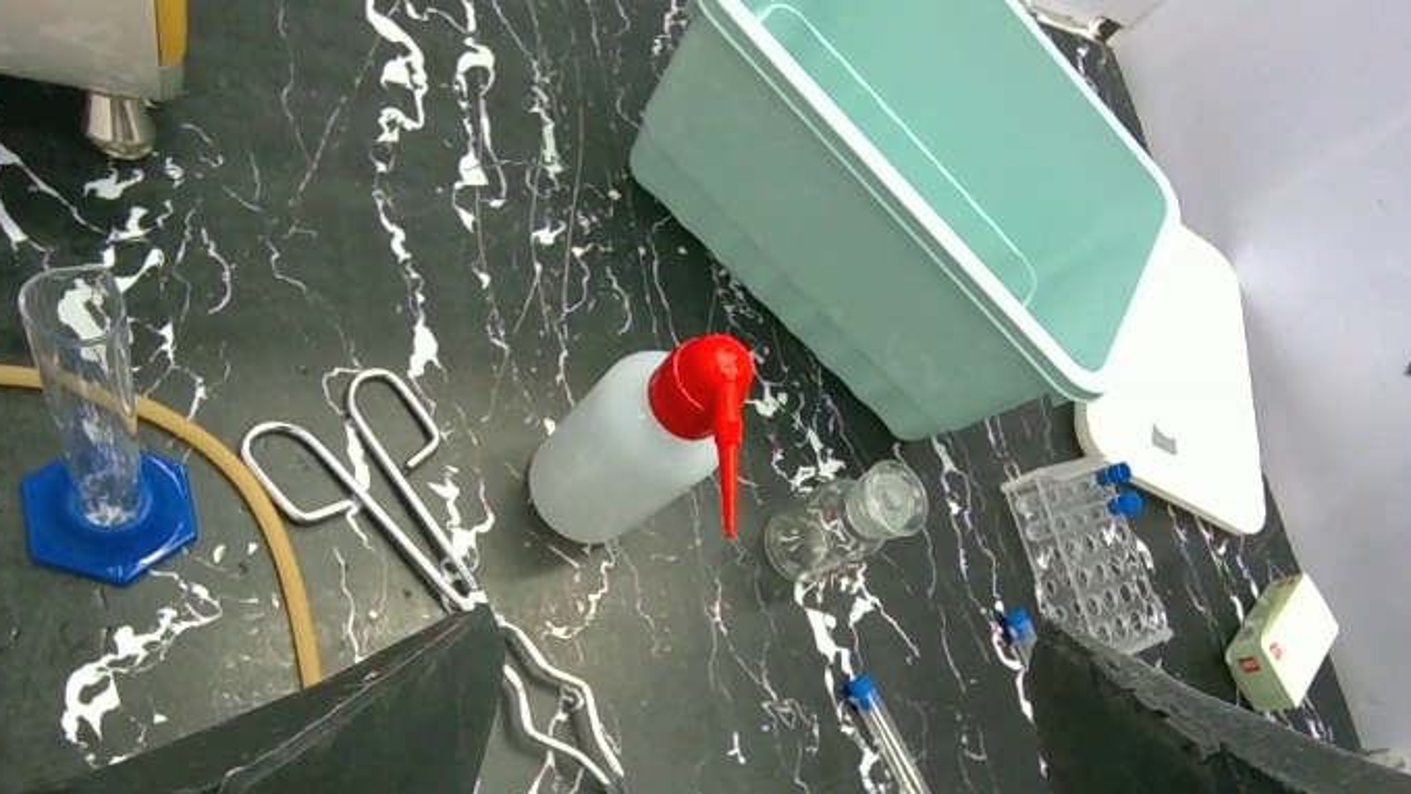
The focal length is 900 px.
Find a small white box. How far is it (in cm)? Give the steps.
Pixel: (1285, 634)
Endpoints: (1243, 621), (1321, 664)
Span in pixels = √((1321 - 1243)² + (664 - 621)²) = 89 px
Physical span ≈ 7.1 cm
Distance from the camera = focal length · physical span / span in pixels = 900 · 7.1 / 89 = 71.8 cm
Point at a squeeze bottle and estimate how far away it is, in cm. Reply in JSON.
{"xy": [649, 431], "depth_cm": 34.8}
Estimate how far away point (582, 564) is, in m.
0.434
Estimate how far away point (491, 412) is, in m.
0.432
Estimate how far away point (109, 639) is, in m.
0.326
